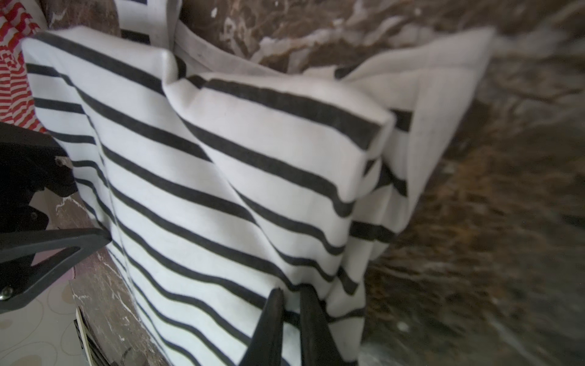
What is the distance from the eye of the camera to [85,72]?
92mm

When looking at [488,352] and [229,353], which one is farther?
[229,353]

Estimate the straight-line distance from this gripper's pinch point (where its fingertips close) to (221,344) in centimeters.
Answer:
5.3

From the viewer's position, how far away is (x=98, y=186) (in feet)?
0.469

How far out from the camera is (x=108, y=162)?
10.8 cm

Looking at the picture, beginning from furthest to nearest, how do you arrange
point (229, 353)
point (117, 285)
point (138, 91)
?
point (117, 285) > point (229, 353) > point (138, 91)

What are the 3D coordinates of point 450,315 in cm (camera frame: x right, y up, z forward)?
(5.4, -4.3, 7.0)

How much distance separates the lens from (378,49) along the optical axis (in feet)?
0.221

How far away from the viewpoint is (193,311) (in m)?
0.118

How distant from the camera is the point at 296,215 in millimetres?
76

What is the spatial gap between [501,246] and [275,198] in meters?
0.070

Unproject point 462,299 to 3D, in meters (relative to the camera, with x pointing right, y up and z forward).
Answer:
(0.056, -0.036, 0.067)

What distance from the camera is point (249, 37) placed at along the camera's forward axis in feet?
0.305

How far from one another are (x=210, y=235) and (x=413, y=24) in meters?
0.108

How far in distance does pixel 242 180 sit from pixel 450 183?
7.0cm

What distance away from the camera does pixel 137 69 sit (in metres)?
0.084

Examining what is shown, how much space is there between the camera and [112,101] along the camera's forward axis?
91mm

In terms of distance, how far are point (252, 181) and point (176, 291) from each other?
90mm

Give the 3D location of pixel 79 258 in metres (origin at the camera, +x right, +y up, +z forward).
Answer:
(-0.147, -0.049, 0.140)

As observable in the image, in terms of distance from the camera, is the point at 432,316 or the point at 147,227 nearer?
the point at 432,316

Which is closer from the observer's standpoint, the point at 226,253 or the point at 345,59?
the point at 345,59

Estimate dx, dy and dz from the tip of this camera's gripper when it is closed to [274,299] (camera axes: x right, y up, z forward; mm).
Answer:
(-6, 5, -10)

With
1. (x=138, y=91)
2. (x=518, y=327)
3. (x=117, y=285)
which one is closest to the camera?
(x=518, y=327)

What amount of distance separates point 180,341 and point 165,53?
6.16 inches

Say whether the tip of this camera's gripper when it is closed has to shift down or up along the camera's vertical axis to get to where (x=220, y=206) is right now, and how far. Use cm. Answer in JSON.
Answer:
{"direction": "up", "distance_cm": 4.0}

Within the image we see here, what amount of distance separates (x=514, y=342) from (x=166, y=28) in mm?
182

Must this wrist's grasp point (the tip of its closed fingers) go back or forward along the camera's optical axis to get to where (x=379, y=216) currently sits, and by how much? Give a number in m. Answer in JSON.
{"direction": "back", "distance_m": 0.023}
